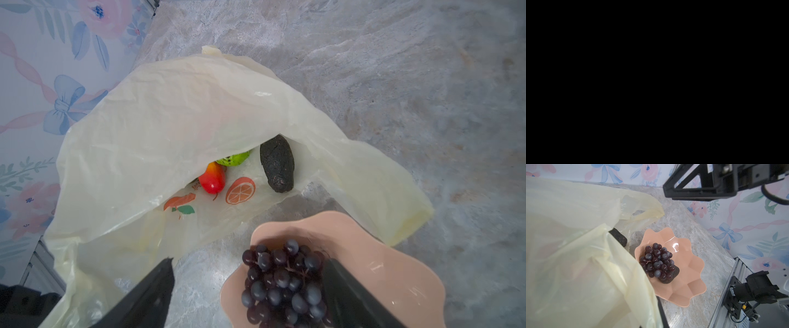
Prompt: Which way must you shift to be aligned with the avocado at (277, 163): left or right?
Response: Right

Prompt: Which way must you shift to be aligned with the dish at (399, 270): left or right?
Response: Right

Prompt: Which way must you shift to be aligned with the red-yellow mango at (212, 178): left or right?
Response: Left

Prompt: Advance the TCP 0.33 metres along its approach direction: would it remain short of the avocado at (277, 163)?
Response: No

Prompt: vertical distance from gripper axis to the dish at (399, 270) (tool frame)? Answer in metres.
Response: 0.107 metres down

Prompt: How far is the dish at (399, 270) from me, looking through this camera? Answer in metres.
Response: 0.210 metres

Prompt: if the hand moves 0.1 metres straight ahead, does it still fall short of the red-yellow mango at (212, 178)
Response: Yes

